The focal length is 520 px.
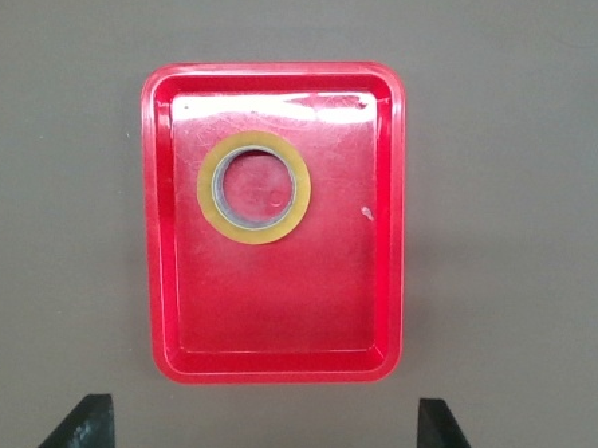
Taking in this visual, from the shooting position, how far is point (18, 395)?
58.8 centimetres

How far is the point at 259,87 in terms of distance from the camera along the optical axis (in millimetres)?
539

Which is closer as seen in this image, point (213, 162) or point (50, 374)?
point (213, 162)

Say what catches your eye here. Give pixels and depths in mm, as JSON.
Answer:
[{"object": "tape", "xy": [208, 188], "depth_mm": 511}, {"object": "tray", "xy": [274, 299], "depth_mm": 573}]

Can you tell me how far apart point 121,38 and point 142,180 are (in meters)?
0.15

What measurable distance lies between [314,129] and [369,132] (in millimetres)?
58

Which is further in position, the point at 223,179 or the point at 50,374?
the point at 50,374

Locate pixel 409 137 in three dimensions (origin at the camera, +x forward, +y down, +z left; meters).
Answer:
(0.552, -0.092, -0.118)

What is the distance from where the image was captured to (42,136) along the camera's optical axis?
553mm

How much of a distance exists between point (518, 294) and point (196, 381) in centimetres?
36.4

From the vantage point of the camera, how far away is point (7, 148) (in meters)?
0.56

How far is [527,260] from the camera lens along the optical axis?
0.57 meters

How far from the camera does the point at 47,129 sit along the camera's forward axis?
553 millimetres

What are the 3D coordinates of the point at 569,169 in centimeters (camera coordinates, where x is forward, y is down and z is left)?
(55.5, -5.9, -29.3)

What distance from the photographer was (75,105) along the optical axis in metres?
0.55

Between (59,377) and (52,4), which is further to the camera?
(59,377)

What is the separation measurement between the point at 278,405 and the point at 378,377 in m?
0.12

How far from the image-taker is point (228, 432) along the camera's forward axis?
59.3cm
